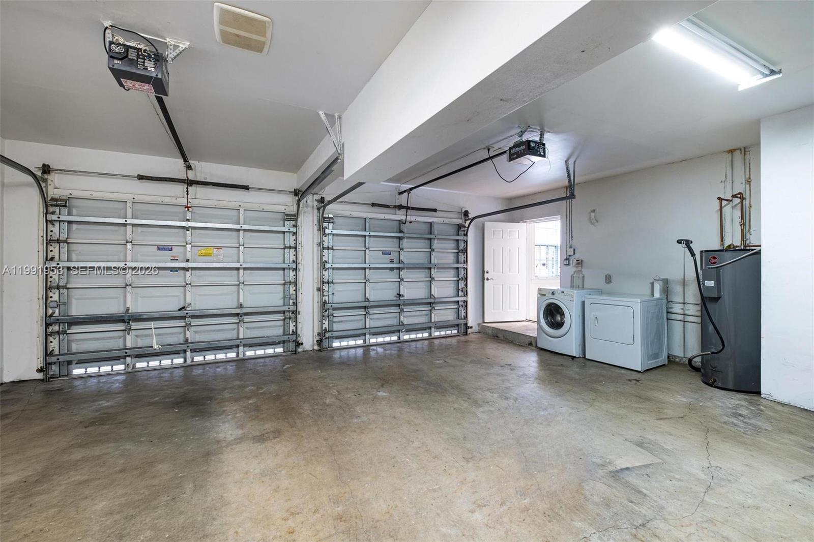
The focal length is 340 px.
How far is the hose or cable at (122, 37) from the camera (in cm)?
206.2
